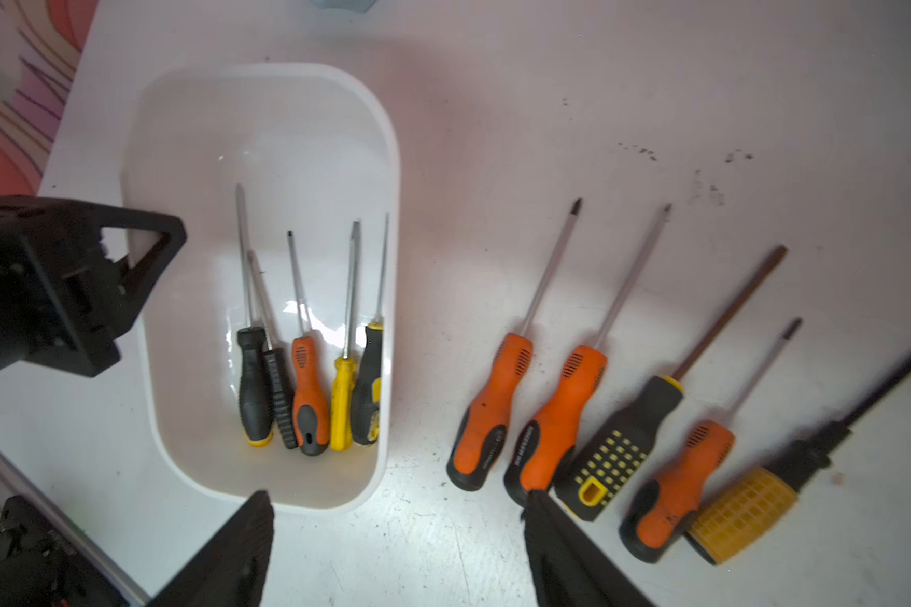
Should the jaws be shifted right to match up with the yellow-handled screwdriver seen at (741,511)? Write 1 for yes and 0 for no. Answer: 1
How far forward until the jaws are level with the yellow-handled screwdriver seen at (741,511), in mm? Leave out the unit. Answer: 57
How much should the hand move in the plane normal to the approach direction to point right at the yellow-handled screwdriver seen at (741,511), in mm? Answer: right 173, then down 80
